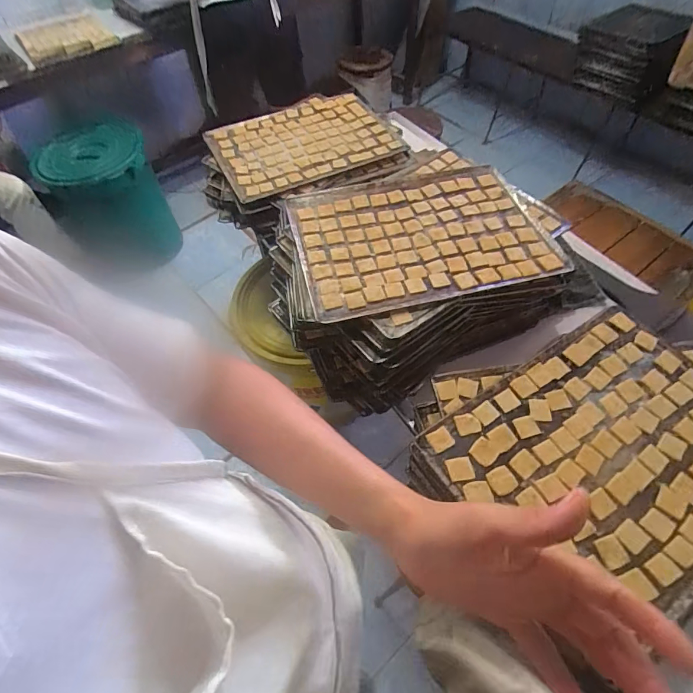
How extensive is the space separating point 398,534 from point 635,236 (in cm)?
217.8

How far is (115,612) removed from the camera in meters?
0.199

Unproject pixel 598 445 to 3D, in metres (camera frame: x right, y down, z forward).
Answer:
(0.358, 0.141, 0.587)

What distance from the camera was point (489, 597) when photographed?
0.940ft

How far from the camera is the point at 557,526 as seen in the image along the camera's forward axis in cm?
23.3

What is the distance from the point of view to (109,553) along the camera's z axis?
200 millimetres

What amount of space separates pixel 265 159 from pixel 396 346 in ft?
2.251

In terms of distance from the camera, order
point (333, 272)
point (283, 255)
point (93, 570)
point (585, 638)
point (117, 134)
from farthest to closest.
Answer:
point (117, 134) > point (283, 255) > point (333, 272) > point (585, 638) > point (93, 570)

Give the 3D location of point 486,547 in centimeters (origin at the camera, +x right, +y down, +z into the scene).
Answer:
(8.7, 12.5, 25.8)

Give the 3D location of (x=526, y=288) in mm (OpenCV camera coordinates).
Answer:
(305, -99, 700)

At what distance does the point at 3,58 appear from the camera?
1533mm

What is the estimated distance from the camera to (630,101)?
2.153 metres

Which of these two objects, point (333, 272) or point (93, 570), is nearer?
point (93, 570)

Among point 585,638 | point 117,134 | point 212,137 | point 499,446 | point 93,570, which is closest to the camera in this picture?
point 93,570

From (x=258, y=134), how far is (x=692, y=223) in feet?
7.742

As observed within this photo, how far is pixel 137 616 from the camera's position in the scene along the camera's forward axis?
0.688ft

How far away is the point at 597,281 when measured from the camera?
34.88 inches

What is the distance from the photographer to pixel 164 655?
0.222 m

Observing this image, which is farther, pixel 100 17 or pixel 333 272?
pixel 100 17

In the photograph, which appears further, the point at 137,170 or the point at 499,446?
the point at 137,170

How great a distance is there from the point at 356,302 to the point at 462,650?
494 mm

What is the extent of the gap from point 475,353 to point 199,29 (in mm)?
1756

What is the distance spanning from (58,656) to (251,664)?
142 millimetres
